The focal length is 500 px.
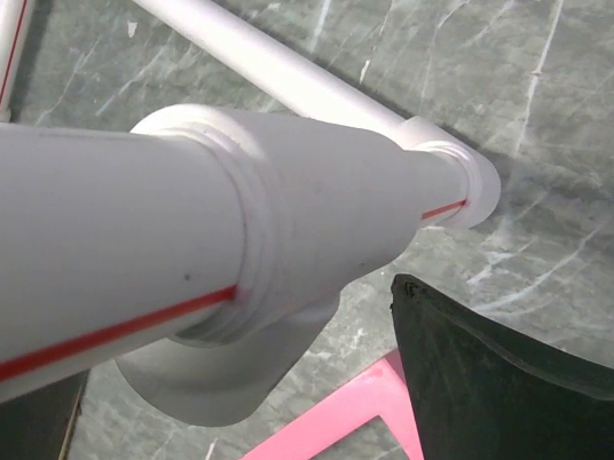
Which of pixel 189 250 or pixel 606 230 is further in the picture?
pixel 606 230

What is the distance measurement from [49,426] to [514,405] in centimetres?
9.7

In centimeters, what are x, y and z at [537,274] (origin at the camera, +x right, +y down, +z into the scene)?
(9.6, 1.8, 21.6)

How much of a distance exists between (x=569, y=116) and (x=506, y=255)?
0.062 metres

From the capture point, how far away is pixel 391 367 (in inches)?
9.10

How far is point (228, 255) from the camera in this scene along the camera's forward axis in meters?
0.082

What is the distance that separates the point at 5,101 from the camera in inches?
15.31

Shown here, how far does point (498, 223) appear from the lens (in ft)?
0.730

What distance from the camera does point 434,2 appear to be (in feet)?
0.753

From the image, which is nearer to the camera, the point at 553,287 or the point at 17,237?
the point at 17,237

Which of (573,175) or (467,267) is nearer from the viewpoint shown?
(573,175)

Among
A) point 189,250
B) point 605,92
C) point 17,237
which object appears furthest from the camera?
point 605,92

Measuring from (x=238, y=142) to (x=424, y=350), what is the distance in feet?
0.217

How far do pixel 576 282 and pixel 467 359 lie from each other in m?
0.138

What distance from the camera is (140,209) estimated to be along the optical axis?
0.222ft

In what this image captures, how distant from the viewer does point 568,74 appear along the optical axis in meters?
0.206

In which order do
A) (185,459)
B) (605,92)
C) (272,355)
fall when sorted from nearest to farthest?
(272,355) → (605,92) → (185,459)

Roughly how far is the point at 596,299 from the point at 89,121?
33.6 centimetres

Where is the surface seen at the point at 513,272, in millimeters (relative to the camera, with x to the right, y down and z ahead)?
(88, 18, 221)

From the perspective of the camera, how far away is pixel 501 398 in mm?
83

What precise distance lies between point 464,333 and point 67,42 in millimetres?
385

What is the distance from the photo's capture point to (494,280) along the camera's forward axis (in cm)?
22.5

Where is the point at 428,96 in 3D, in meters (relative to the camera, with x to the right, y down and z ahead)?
(0.056, -0.062, 0.234)
